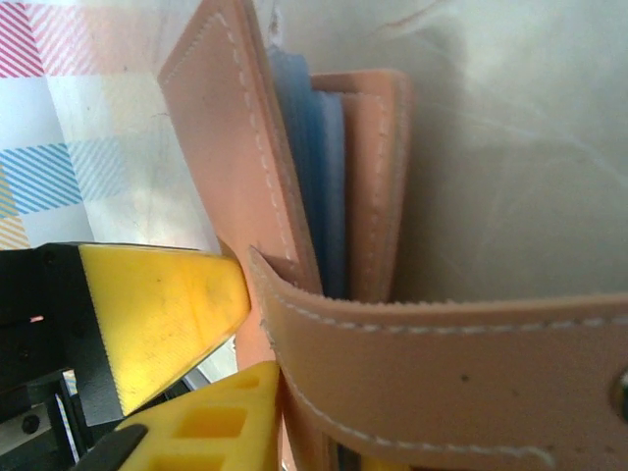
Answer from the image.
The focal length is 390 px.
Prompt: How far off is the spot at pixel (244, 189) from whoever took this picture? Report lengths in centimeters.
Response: 7.1

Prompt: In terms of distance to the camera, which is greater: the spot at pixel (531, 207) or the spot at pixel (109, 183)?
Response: spot at pixel (109, 183)

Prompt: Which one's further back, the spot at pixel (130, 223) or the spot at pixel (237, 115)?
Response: spot at pixel (130, 223)

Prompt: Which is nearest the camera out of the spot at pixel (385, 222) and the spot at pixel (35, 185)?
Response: spot at pixel (385, 222)

